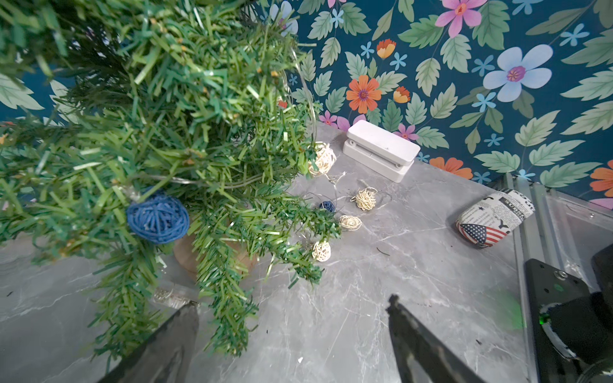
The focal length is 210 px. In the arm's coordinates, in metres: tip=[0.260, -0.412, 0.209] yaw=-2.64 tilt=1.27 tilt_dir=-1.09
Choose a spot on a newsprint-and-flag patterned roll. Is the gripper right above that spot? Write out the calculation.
Newsprint-and-flag patterned roll: pixel (496, 214)
Where the gripper would land: (286, 381)
Gap right in the image ≈ 0.342 m
Gap up in the image ≈ 0.197 m
Image right, in the arm's axes = (cos(yaw), sin(yaw)) = (cos(-2.64), sin(-2.64)) = (-0.877, -0.481)
Image up, in the arm's axes = (-sin(yaw), cos(yaw)) = (0.481, -0.877)
Move = gap right * image right + gap up * image up = 0.342 * (-0.877, -0.481) + 0.197 * (0.481, -0.877) = (-0.205, -0.337) m
Target = tip + move = (0.260, -0.412) + (-0.205, -0.337) = (0.055, -0.749) m
Distance to move = sqrt((-0.205)^2 + (-0.337)^2) = 0.394 m
Lined up (within 0.02 m)? 0.394 >= 0.02, so no
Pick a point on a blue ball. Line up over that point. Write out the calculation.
Blue ball: pixel (158, 218)
Where the gripper would land: (286, 381)
Gap right in the image ≈ -0.072 m
Gap up in the image ≈ 0.039 m
Image right, in the arm's axes = (cos(yaw), sin(yaw)) = (cos(-2.64), sin(-2.64)) = (-0.877, -0.481)
Image up, in the arm's axes = (-sin(yaw), cos(yaw)) = (0.481, -0.877)
Move = gap right * image right + gap up * image up = -0.072 * (-0.877, -0.481) + 0.039 * (0.481, -0.877) = (0.082, 0.000) m
Target = tip + move = (0.260, -0.412) + (0.082, 0.000) = (0.342, -0.412) m
Distance to move = sqrt(0.082^2 + 0.000^2) = 0.082 m
Lined up already (within 0.02 m)? 0.082 >= 0.02, so no
